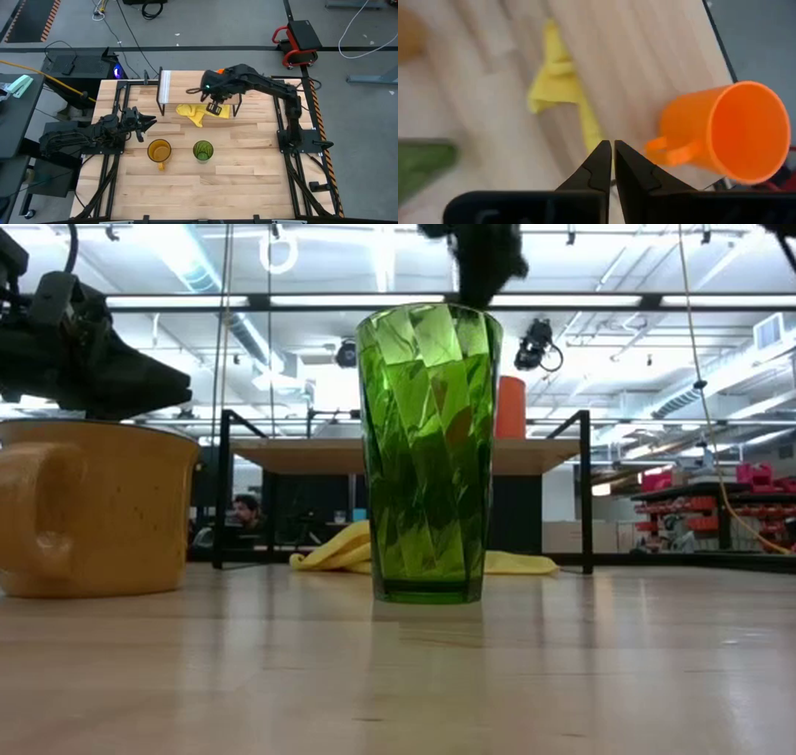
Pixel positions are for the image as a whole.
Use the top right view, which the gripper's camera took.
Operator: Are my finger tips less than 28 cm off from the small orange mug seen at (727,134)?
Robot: Yes
